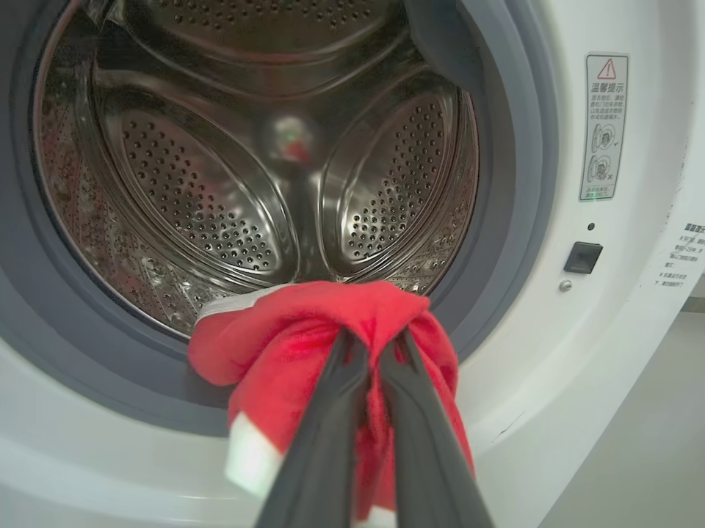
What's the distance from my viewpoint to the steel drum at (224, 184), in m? Roughly 0.549m from the viewpoint.
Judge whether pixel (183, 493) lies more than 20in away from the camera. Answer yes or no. no
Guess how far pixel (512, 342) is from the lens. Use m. Pixel (512, 342) sits about 0.257m away.
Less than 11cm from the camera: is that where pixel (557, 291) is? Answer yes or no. no
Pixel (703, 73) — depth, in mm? That's 169mm.
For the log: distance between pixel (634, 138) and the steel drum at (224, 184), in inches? Approximately 19.6in.
